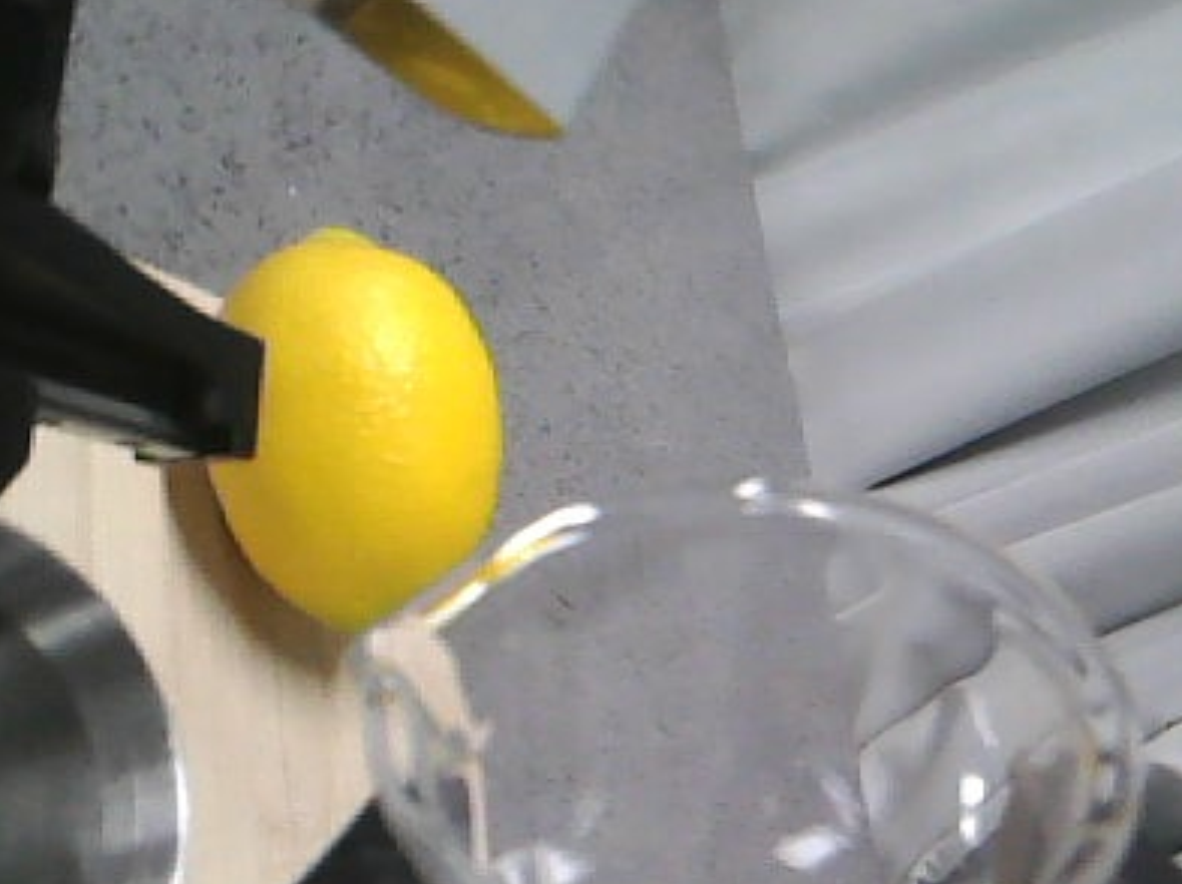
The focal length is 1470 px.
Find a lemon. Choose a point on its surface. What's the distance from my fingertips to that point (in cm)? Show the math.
Where the fingertips would meet: at (759, 881), depth ≈ 11.7 cm
Lemon: at (362, 497), depth ≈ 30.2 cm
Ahead = object depth − fingertip depth = 30.2 − 11.7 = 18.5 cm
Right of the fingertips ≈ -8.0 cm
Down from the fingertips ≈ -2.9 cm
Straight-line distance = √(ahead² + right² + down²) = √(18.5² + (-8.0)² + (-2.9)²) = 20.4 cm
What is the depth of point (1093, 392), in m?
0.68
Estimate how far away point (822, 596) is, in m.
0.12
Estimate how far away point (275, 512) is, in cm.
30.4
